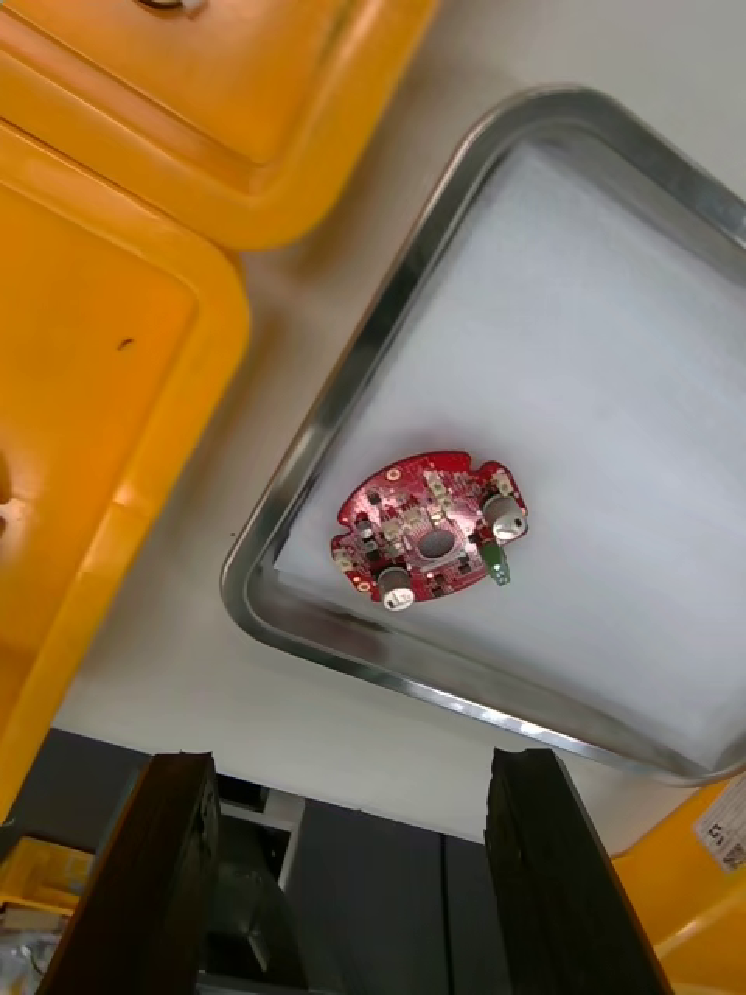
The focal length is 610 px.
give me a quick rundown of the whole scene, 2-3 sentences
A red circuit board with two silver cylindrical parts and a green connector lies in a shiny metal tray on a pale work surface. Yellow-orange plastic bins sit at the left and lower right. Two dark gripper fingers reach in from the bottom edge.
What is the depth value of the board @ column 425, row 529? Use centimetres.
28.7 centimetres.
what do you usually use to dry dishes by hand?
A dish towel
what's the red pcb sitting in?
A metal tray
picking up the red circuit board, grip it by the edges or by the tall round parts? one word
Edges
